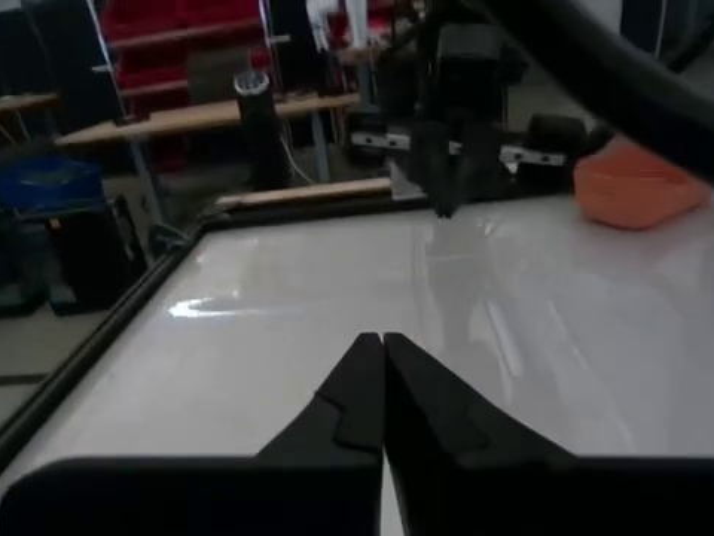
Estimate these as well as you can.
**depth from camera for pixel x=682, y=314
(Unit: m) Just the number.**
0.39

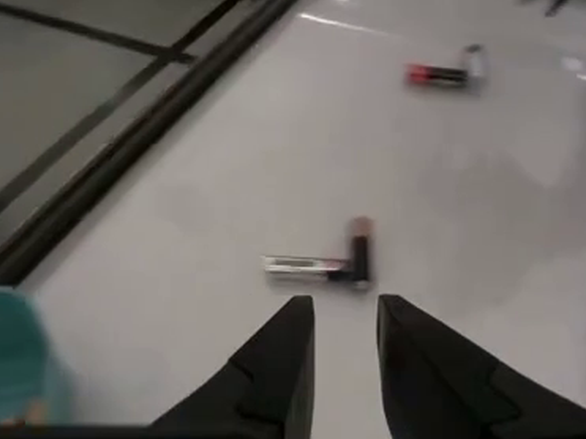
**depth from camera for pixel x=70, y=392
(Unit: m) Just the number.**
0.27

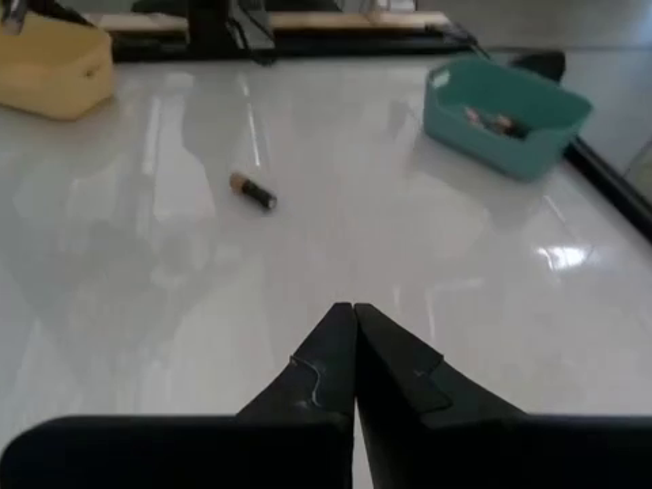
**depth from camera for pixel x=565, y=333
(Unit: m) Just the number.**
0.32

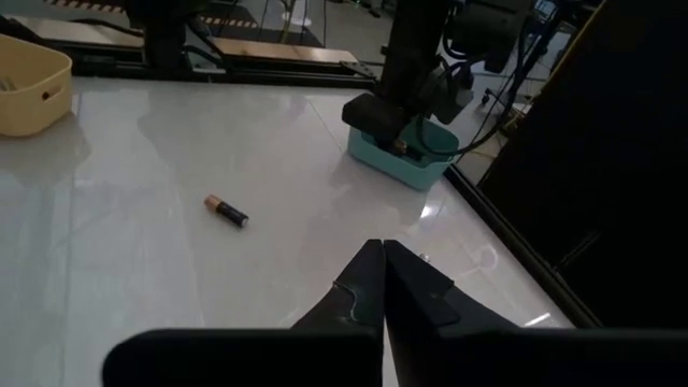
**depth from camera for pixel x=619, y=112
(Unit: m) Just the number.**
1.27

